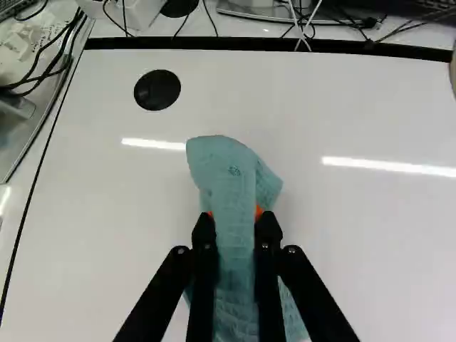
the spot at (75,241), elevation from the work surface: 0.0in
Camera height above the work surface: 10.4in
